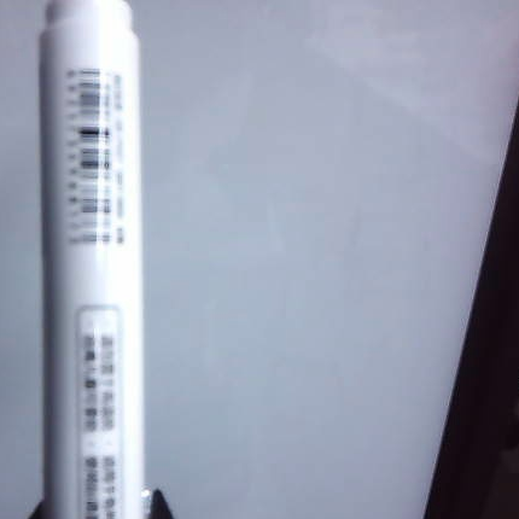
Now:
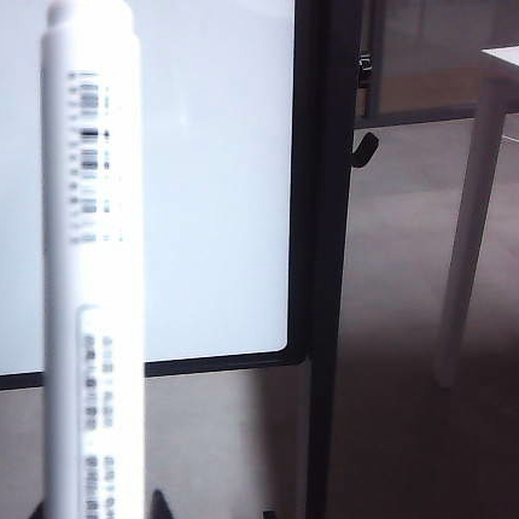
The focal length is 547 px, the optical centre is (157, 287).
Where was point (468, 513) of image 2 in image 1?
out of view
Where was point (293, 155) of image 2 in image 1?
[447, 438]
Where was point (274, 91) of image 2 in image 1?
[437, 394]
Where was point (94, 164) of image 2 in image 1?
moved
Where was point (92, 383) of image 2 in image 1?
moved
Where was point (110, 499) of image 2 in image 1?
moved
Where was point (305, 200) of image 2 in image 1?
[453, 470]
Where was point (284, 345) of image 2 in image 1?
out of view
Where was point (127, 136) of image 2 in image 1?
moved
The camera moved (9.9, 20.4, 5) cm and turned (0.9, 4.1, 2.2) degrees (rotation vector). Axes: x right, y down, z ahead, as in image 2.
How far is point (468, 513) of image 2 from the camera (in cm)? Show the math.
Match in image 1: out of view, so can't triangulate
Depth ≈ 108.5 cm
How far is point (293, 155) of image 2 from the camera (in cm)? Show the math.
Match in image 1: (447, 438)
Lens distortion: small
Without the rotation = (447, 438) rotated by (-0.9, -4.1, -2.2) degrees = (405, 432)
Shift in y = 432 - 155 = 277 px
Pixels from centre = 432 - 287 = 145 px
Depth = (focal length × move down - pixels from centre × move ahead) / shift = (547 × 20.4 - 145 × 5) / 277 = (11158.8 - 725) / 277 = 10433.8 / 277 = 37.7 cm
